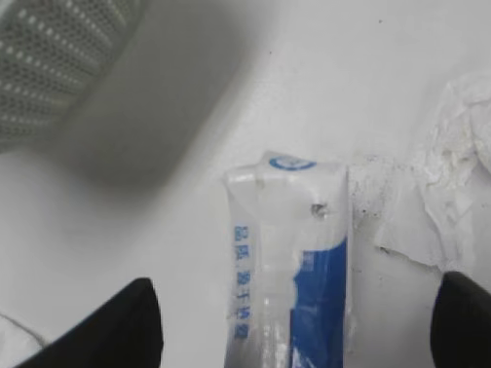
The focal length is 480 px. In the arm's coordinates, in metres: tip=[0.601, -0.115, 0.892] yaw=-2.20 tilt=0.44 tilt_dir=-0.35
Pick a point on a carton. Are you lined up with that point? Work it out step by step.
Carton: at (286, 312)
Spot straight below the gripper: (301, 310)
Error right in the image ≈ -0.003 m
Error up in the image ≈ -0.001 m
Image right, in the arm's axes = (cos(yaw), sin(yaw)) = (cos(-2.20), sin(-2.20)) = (-0.589, -0.808)
Image up, in the arm's axes = (-sin(yaw), cos(yaw)) = (0.808, -0.589)
Move = error right × image right + error up × image up = -0.003 × (-0.589, -0.808) + (-0.001) × (0.808, -0.589) = (0.001, 0.003) m
New position = tip + move = (0.601, -0.115) + (0.001, 0.003) = (0.602, -0.112) m
Length of the move = √(0.001² + 0.003²) = 0.003 m
Lined up (within 0.02 m)? 0.003 < 0.02, so yes
